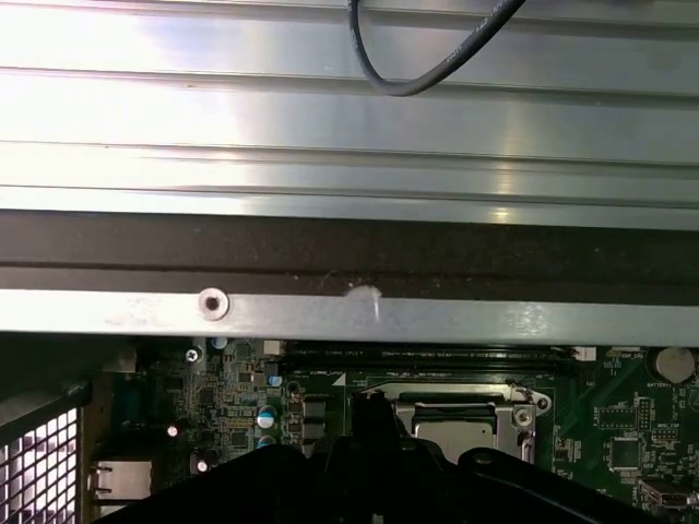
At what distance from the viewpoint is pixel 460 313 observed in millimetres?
68

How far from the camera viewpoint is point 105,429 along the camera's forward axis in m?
0.196

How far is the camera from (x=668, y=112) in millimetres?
246

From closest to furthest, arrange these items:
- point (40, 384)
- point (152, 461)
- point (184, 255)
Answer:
point (184, 255)
point (40, 384)
point (152, 461)

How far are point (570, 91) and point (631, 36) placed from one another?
0.045 metres

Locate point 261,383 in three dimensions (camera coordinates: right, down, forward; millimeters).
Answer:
(-43, 57, 217)

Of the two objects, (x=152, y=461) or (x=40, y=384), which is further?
(x=152, y=461)

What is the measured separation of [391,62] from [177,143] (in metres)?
0.128

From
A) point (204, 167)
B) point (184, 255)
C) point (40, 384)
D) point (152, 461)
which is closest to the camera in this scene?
point (184, 255)

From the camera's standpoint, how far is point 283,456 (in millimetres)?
107

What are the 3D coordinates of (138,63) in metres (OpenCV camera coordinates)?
(-0.112, -0.110, 0.229)

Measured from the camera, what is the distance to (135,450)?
195mm

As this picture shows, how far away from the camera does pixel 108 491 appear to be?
7.28 inches

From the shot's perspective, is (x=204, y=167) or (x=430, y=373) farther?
(x=204, y=167)

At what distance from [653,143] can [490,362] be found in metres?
0.164

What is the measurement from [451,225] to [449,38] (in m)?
0.212

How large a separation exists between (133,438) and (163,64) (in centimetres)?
19.3

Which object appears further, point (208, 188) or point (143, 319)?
point (208, 188)

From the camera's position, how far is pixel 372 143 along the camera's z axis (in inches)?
9.78

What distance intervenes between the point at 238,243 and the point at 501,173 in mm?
221

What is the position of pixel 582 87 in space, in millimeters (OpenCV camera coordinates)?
(132, -102, 239)

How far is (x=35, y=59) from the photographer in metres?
0.224

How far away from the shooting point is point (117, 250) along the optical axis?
0.214 feet
